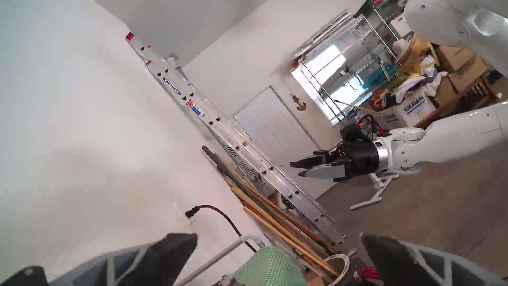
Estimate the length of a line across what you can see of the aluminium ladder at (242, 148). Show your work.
True size ≈ 268.9 cm
Opposite edges: (127, 34), (342, 247)
Size in the image = √((342 - 127)² + (247 - 34)²) = 303 px
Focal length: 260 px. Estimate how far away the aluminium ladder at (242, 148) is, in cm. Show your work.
Depth = focal length · true size / size in the image = 260 · 268.9 / 303 = 230.7 cm
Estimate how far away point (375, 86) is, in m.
3.861
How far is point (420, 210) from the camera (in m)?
2.153
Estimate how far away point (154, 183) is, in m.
0.982
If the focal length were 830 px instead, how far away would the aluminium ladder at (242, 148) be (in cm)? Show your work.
Depth = focal length · true size / size in the image = 830 · 268.9 / 303 = 736.6 cm
